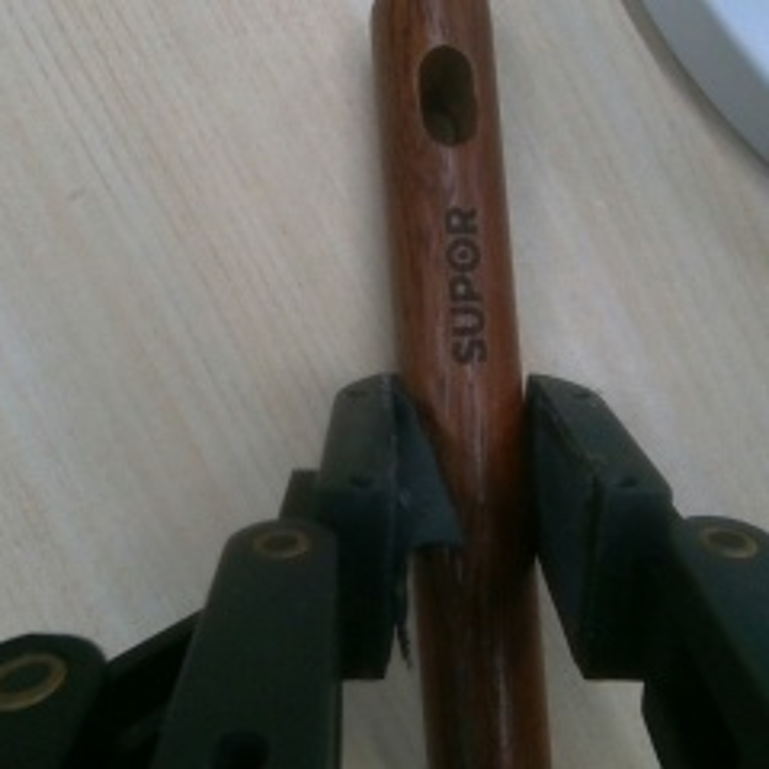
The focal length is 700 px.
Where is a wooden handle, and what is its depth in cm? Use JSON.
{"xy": [485, 347], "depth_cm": 8.4}
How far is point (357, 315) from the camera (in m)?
0.111
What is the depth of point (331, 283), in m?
0.111
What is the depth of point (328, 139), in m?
0.111
